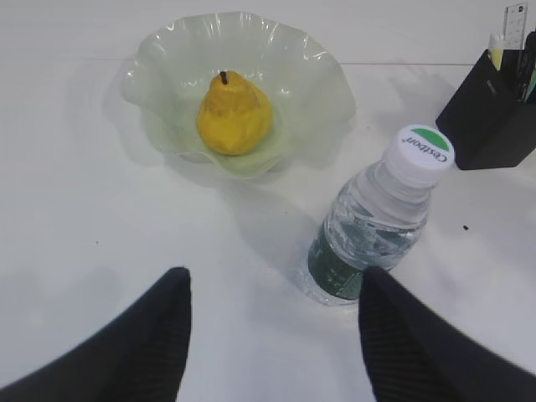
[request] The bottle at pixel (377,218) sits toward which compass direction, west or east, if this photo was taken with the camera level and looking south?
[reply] west
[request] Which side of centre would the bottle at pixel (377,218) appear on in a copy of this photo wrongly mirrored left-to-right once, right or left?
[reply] left
